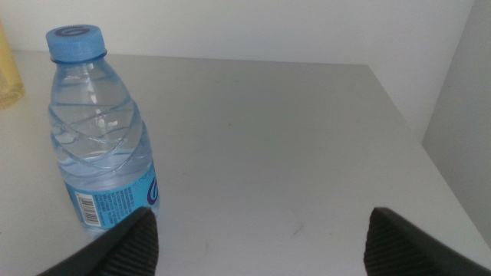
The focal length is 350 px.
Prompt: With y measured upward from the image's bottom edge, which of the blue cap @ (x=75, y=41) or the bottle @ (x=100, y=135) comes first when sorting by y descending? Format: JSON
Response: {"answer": "the blue cap"}

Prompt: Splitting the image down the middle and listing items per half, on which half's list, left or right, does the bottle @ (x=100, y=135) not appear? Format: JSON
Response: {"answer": "right"}

